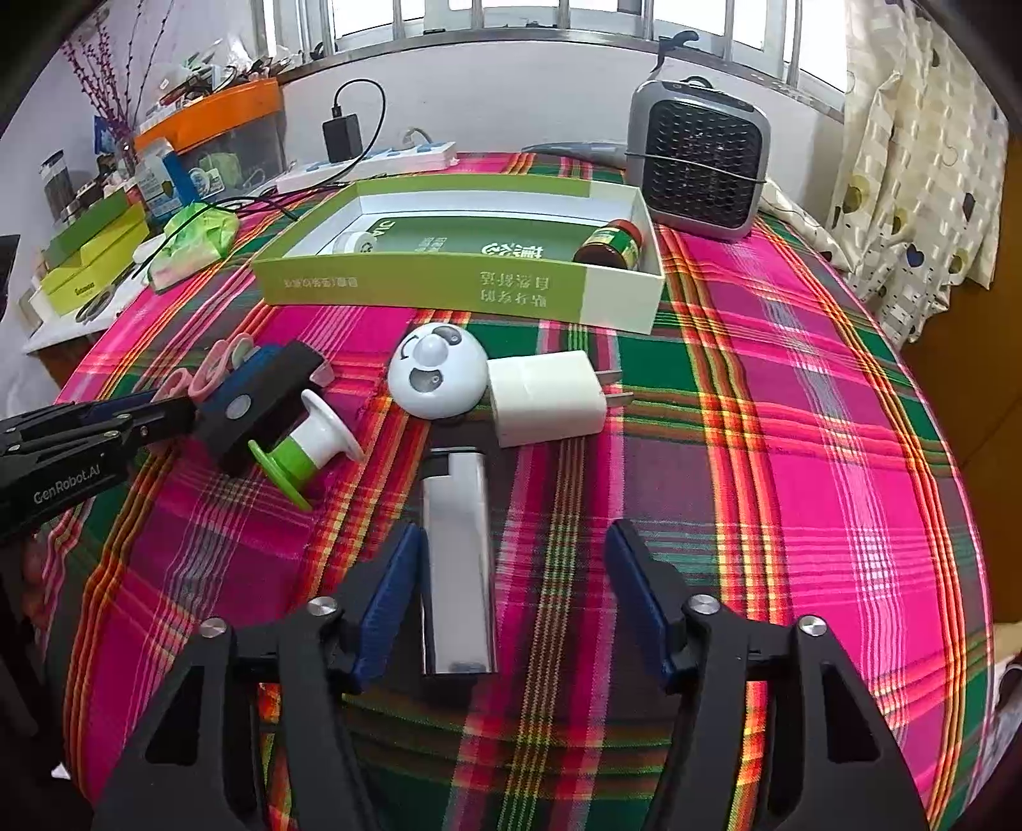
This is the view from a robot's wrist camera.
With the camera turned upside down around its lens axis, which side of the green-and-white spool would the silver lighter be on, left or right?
left

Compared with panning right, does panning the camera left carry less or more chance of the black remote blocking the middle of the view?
more

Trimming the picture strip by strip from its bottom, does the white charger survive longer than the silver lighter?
yes

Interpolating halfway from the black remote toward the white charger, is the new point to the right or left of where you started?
right

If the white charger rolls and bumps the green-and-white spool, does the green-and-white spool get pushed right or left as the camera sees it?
left

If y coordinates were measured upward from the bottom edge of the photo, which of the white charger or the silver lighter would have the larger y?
the white charger

